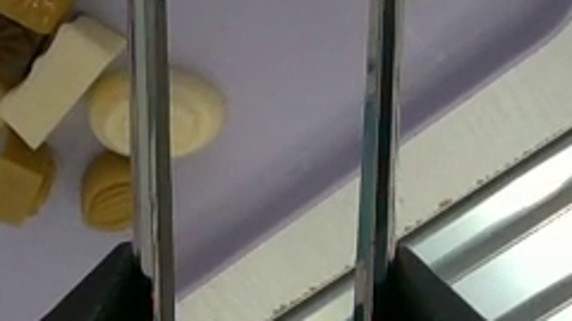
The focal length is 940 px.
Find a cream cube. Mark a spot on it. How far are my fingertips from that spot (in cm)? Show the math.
Where the fingertips would meet: pixel (261, 279), depth: about 14.9 cm
Cream cube: pixel (84, 49), depth: about 24.8 cm
Forward = object depth - fingertip depth = 24.8 - 14.9 = 9.9 cm
Right of the fingertips: about -4.9 cm
Down from the fingertips: about -4.8 cm
Distance = sqrt(forward^2 + right^2 + down^2) = sqrt(9.9^2 + (-4.9)^2 + (-4.8)^2) = 12.0 cm
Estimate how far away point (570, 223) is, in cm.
29.3
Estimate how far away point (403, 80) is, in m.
0.271
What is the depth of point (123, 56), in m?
0.263
